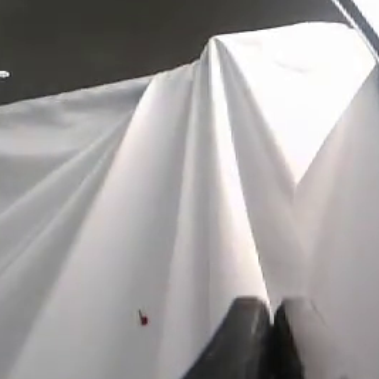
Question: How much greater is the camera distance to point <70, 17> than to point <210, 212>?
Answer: Just about 173.9 cm.

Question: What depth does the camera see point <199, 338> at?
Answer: I'd estimate 70.0 cm.

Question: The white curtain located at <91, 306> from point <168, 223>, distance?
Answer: Around 12.1 cm.

